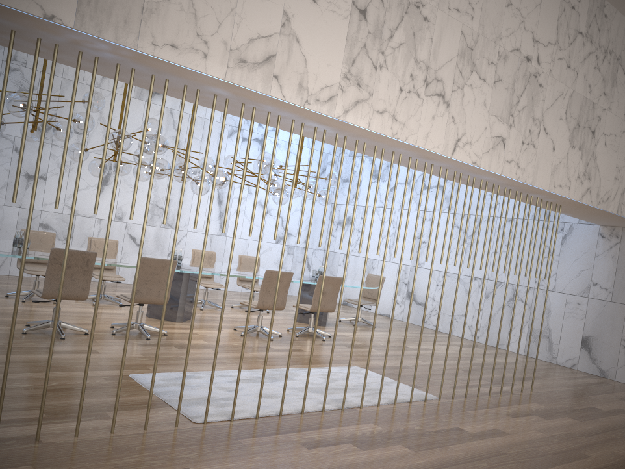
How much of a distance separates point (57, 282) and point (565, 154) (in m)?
6.05

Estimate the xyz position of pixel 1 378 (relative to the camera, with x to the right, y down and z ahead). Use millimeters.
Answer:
(-2549, 1181, 4738)

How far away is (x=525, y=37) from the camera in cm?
611

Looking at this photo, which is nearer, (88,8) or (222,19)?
(88,8)

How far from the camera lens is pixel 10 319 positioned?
6968mm

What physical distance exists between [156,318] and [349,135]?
4695 mm

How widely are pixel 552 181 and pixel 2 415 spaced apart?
5.97m

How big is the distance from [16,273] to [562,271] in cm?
986

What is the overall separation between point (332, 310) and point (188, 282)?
7.41 feet

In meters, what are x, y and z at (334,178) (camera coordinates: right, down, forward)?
(0.39, -0.96, 10.01)

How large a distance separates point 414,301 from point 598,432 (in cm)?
678

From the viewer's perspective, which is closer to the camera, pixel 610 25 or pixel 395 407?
pixel 395 407

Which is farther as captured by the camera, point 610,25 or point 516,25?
point 610,25

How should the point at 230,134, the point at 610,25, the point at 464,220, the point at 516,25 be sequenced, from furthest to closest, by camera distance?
1. the point at 230,134
2. the point at 464,220
3. the point at 610,25
4. the point at 516,25

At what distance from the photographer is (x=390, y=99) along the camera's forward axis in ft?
16.2

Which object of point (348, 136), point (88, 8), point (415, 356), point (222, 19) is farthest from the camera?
point (415, 356)

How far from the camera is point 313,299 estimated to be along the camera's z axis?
28.7 ft

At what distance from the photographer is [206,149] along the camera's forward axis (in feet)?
13.7

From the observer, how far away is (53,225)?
10902mm

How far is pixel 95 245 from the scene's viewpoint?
9.27m

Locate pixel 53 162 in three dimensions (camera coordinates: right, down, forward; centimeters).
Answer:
(-483, -135, 1080)

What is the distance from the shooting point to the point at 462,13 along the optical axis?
5.42m

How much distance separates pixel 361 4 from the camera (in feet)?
15.2
